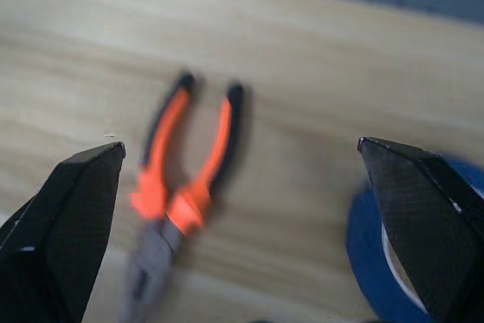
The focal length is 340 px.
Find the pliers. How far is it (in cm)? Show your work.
Location: (172, 221)
Opposite edges: (135, 192), (204, 215)
Span in pixels = sqrt((204 - 135)**2 + (215 - 192)**2) = 73 px
Physical span ~ 4.2 cm
Distance from the camera = focal length * physical span / span in pixels = 340 * 4.2 / 73 = 19.6 cm
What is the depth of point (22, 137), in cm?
22.0
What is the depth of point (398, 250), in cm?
8.5
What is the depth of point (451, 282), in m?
0.068
